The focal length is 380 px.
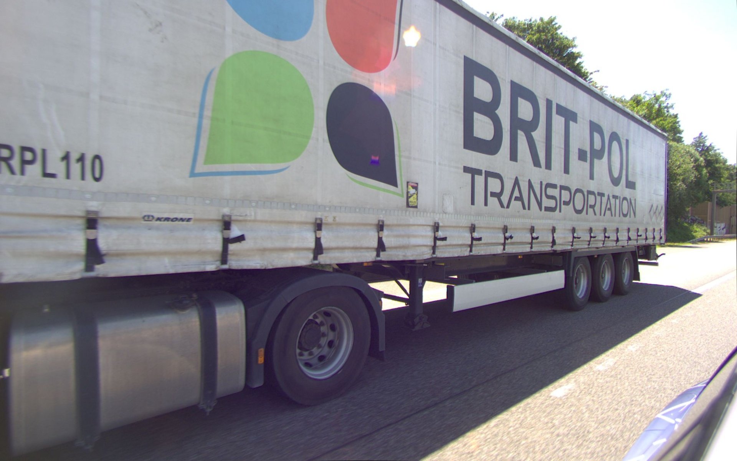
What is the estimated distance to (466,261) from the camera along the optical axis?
5.20 meters

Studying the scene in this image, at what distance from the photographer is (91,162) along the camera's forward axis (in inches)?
83.7

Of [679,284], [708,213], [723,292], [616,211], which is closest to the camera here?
[616,211]

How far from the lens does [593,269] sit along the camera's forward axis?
282 inches

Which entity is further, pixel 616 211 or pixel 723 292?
pixel 723 292

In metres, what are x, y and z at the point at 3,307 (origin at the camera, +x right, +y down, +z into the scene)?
(-2.25, 0.49, 2.38)

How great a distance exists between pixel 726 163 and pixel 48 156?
94.1 metres

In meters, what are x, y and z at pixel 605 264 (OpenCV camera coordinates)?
(4.78, 0.74, 7.54)

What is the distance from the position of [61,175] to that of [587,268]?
7905 mm

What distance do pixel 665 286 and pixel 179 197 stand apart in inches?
442

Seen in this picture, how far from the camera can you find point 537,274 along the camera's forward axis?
18.9ft

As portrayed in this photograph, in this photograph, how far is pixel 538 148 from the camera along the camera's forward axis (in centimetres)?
557

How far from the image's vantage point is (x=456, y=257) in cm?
451

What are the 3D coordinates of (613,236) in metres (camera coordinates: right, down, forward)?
(4.94, 0.19, 7.53)

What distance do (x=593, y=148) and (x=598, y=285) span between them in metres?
2.41

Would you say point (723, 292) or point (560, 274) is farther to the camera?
point (723, 292)

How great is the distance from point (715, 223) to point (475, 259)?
8278 cm

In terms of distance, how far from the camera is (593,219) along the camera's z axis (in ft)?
22.7

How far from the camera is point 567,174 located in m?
6.18

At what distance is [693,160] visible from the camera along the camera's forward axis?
4998 cm

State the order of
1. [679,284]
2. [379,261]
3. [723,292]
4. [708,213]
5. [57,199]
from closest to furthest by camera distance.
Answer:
[57,199], [379,261], [723,292], [679,284], [708,213]

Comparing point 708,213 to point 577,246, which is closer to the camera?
point 577,246

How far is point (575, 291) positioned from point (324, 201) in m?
5.59
